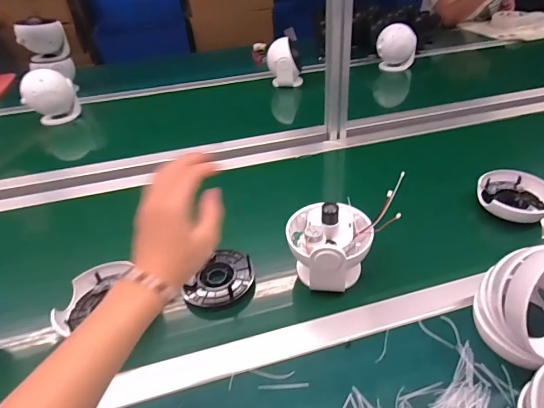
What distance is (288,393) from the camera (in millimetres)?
403

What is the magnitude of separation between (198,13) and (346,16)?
7.028 ft

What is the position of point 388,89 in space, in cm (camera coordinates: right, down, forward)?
(41.6, -40.5, 127.9)

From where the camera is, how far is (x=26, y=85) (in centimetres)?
98.9

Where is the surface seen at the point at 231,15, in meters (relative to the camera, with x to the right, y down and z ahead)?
(-0.274, -1.302, 2.553)

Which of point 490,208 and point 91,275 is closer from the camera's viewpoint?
point 91,275

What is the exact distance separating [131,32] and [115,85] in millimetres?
348

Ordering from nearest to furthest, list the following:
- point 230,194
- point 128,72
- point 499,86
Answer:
point 230,194 < point 499,86 < point 128,72

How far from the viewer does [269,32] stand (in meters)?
2.635

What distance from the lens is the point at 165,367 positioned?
1.538 ft

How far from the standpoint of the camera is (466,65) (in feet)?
5.881

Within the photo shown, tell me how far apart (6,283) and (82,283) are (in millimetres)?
761

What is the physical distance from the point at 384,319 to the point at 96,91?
7.235 ft

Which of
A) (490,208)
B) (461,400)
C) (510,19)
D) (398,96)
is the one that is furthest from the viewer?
(510,19)

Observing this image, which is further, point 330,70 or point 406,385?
point 330,70

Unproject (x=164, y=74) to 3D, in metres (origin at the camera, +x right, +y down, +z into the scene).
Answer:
(-0.668, -0.816, 2.355)

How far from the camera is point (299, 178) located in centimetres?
116.0

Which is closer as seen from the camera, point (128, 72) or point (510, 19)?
point (510, 19)

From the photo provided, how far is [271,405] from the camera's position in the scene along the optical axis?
1.296 feet

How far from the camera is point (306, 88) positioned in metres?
1.205

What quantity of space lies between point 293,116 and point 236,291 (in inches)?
32.80

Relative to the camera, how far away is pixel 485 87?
1.798m

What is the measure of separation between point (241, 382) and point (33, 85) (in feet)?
3.172
